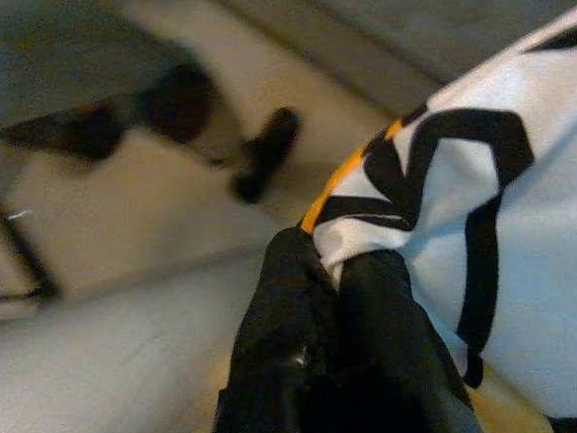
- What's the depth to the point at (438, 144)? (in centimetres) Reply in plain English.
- The range from the camera to the point at (438, 144) is 7.3cm.
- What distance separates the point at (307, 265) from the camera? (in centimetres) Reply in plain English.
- From where the picture was taken, the point at (307, 265) is about 7.4cm away.
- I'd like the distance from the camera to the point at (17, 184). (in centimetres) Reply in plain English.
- Seen from the camera, the point at (17, 184) lies at a depth of 93.8cm.
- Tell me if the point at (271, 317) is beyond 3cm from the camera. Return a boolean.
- true
